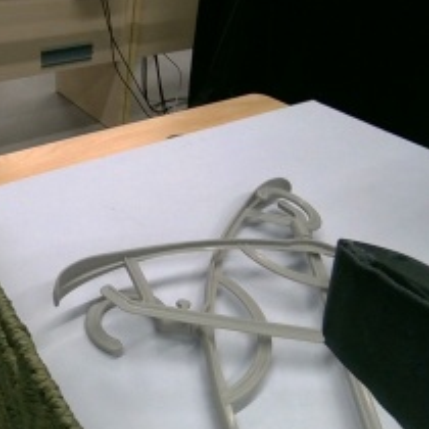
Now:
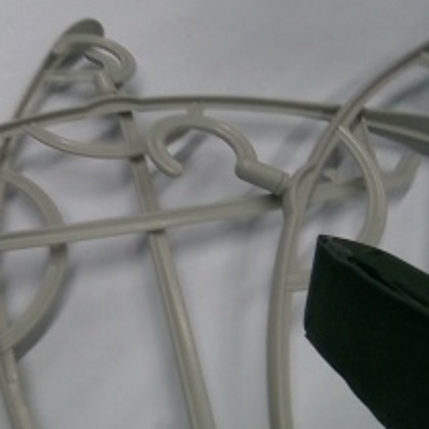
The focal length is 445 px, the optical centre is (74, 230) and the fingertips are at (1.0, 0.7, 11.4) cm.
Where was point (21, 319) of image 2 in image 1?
[237, 384]
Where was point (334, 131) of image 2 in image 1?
out of view
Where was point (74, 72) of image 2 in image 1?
[266, 214]
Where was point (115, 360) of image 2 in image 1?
out of view
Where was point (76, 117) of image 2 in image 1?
[279, 248]
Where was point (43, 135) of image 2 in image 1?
[254, 255]
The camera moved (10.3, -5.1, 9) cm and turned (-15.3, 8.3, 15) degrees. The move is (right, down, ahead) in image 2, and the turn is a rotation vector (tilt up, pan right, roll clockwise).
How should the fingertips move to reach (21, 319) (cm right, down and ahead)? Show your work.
In image 1: (237, 384)
Lens distortion: small
Corrected for the turn = (237, 384) rotated by (15.3, -8.3, -15) degrees = (179, 222)
Parallax in x = 179 − 21 = 158 px
Pixels from centre = 179 − 74 = 105 px
Depth = (focal length × move right − pixels from centre × move ahead) / parallax = (445 × 10.3 − 105 × 9) / 158 = (4583.5 − 945) / 158 = 3638.5 / 158 = 23.0 cm
Right of the camera = (x − centre x) × depth / focal length = (21 − 74) × 23.0 / 445 = -2.7 cm
Down from the camera = (y − centre y) × depth / focal length = (319 − 230) × 23.0 / 445 = 4.6 cm
Offset = (right, down, depth) − fingertips = (-2.7, 4.6, 23.0) − (1.0, 0.7, 11.4) = (-3.7, 3.9, 11.6) cm
Between the fingers? no
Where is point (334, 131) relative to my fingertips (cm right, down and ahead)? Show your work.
In image 1: out of view, so can't triangulate
Depth by eye ≈ 28.7 cm
Right of the camera ≈ 16.9 cm
Down from the camera ≈ -6.5 cm
Offset = (right, down, depth) − fingertips = (16.9, -6.5, 28.7) − (1.0, 0.7, 11.4) = (15.9, -7.2, 17.3) cm
Between the fingers? no
